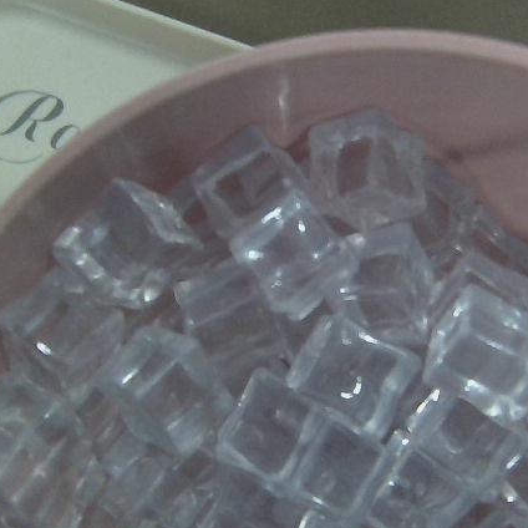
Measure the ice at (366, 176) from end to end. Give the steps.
Actual span ≈ 2.8 cm
Edges: (364, 110), (369, 227)
Span in pixels = √((369 − 364)² + (227 − 110)²) = 117 px
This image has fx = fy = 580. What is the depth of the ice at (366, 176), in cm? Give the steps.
Depth = focal length × actual span ÷ span in pixels = 580 × 2.8 ÷ 117 = 13.9 cm
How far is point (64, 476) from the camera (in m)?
0.14
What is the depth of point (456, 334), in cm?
13.9
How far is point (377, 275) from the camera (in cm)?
14.3
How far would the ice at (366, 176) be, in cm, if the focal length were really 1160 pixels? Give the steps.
Depth = focal length × actual span ÷ span in pixels = 1160 × 2.8 ÷ 117 = 27.8 cm
